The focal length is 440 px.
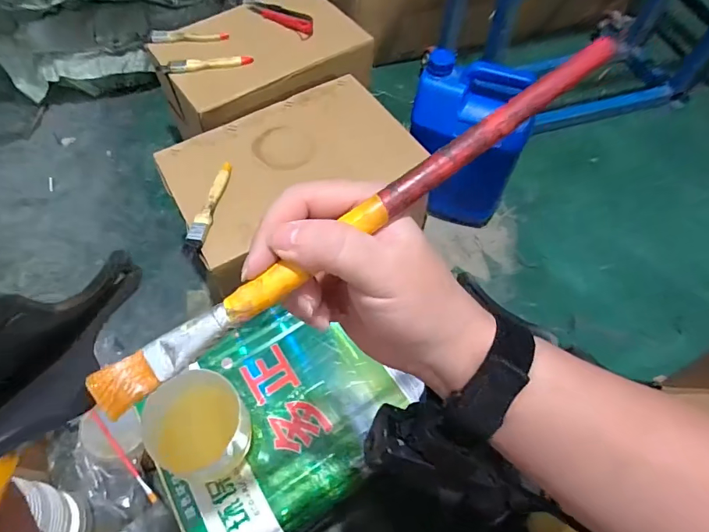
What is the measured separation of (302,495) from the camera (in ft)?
1.438

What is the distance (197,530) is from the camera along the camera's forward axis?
417mm

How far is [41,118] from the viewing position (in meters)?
1.038

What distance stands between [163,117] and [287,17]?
412 mm

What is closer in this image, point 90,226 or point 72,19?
point 90,226

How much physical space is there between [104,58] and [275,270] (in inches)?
43.05

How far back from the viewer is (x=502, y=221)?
0.891 meters

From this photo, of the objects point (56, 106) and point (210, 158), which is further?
point (56, 106)

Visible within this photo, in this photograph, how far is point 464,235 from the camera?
897 millimetres

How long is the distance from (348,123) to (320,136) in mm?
47

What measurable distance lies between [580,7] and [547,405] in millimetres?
1282

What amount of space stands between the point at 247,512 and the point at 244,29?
78.0 cm

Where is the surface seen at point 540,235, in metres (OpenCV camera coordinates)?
(0.376, -0.063, 0.934)

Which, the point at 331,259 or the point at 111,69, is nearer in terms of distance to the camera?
the point at 331,259

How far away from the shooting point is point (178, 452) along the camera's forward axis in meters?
0.470

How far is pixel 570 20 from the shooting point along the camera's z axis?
1197mm

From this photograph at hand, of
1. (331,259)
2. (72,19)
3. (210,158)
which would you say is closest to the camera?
(331,259)

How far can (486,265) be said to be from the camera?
2.735 feet

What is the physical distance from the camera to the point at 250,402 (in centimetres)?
48.0

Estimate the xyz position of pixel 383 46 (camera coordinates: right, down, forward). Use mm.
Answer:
(69, -544, 1105)

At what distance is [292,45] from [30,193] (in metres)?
0.636

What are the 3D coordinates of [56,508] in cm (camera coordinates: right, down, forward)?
(-33.0, 26.8, 46.9)

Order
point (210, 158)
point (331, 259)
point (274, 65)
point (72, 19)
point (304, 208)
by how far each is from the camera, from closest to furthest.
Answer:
point (331, 259) < point (304, 208) < point (210, 158) < point (274, 65) < point (72, 19)
